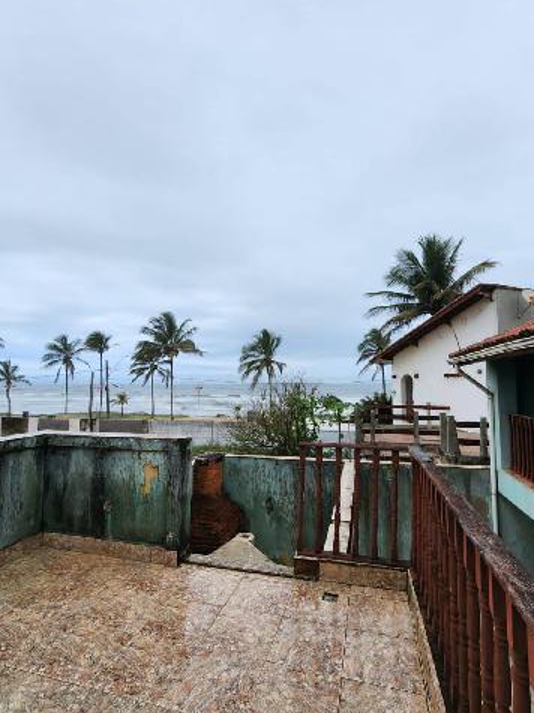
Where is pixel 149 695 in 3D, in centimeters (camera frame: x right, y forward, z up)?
(-65, 231, -188)

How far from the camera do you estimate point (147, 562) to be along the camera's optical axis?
13.2 ft

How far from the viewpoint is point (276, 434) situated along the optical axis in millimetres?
14665

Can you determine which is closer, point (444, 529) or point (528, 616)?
point (528, 616)

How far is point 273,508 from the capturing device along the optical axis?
8.19m

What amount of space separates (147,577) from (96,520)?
92 centimetres

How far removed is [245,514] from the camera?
8.29m

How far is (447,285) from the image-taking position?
2127 centimetres

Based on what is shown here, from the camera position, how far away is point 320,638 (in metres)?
2.86

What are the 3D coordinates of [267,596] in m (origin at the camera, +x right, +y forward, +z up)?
(0.00, 3.43, -1.97)

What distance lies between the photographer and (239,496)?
8255mm

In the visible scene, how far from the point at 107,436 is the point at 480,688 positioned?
3.71 metres

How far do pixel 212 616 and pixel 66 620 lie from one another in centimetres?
104

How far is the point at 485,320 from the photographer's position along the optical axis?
11230mm

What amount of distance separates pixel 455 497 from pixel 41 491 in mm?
4143

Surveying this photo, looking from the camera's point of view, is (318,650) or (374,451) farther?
(374,451)

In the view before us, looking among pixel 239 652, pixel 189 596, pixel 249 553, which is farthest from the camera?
pixel 249 553

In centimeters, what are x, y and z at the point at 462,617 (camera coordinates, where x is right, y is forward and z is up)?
(85, 183, -114)

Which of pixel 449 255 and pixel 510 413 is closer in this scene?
pixel 510 413

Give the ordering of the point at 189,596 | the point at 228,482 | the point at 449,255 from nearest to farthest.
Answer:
the point at 189,596 < the point at 228,482 < the point at 449,255

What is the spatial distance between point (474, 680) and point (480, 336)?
11109 millimetres

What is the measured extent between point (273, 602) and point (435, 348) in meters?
13.3

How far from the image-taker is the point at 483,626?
1430mm
